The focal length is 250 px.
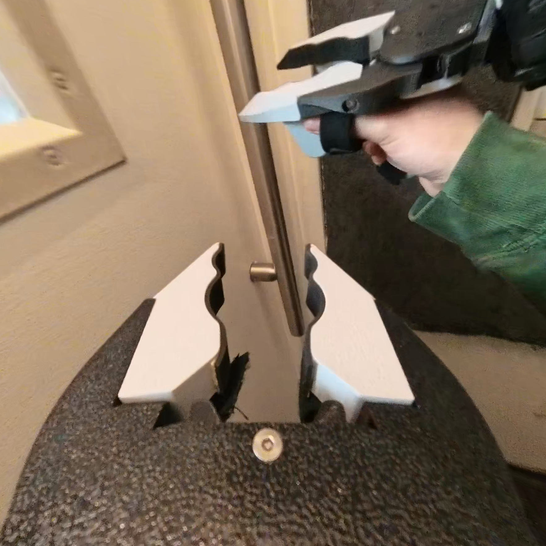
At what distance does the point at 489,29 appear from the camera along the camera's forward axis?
12.2cm

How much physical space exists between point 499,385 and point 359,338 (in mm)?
743

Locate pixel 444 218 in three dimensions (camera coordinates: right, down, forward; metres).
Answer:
(0.115, -0.037, 0.172)

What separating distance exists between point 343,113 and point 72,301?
0.693 ft

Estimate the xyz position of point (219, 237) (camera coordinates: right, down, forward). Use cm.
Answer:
(-6.9, -4.5, 31.4)

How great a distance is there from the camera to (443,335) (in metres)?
0.514

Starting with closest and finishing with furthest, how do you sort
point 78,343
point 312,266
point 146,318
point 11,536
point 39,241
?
point 11,536, point 146,318, point 312,266, point 39,241, point 78,343

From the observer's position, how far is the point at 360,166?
33.1 cm

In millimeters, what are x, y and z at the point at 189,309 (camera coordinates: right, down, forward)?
(-29, 13, 87)

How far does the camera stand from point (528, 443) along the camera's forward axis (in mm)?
726

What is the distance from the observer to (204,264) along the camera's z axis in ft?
0.362

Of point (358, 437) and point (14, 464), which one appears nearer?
point (358, 437)

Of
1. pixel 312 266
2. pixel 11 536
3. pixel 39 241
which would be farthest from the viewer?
pixel 39 241

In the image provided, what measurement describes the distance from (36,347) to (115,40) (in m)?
0.219

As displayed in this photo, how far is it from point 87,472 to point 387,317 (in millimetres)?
88

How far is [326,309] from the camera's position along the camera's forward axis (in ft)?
0.292

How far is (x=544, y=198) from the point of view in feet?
0.465

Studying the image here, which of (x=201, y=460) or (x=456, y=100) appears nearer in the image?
(x=201, y=460)

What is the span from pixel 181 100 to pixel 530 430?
1.052m

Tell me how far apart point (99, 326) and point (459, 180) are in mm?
253

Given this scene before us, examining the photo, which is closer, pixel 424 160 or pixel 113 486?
pixel 113 486

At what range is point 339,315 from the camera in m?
0.087

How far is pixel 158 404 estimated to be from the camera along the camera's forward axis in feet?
0.195
